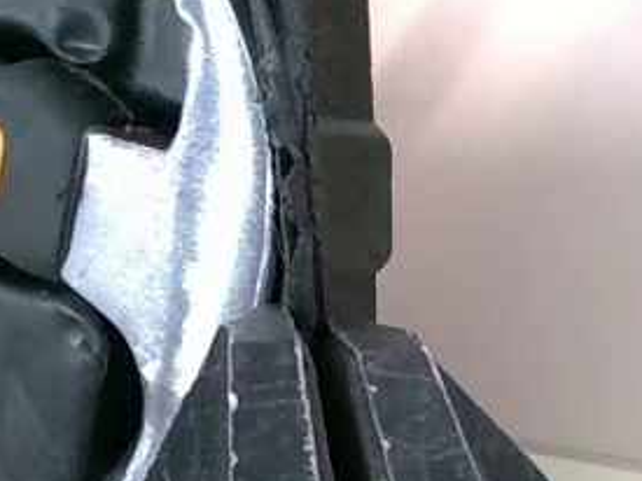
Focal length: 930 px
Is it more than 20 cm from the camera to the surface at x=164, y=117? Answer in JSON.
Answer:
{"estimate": false}
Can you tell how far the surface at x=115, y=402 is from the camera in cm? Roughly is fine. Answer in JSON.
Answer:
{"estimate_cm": 13}
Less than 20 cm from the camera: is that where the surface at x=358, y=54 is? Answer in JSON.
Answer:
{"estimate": true}
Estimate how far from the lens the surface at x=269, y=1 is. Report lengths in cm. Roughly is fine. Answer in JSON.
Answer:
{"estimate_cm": 10}
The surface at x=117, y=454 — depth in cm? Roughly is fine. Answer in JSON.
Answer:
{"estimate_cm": 13}
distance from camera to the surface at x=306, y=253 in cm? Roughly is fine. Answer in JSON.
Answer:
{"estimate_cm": 10}
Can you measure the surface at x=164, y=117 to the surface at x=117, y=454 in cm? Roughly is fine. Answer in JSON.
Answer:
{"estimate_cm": 5}
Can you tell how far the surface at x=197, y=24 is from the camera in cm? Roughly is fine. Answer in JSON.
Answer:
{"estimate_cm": 11}
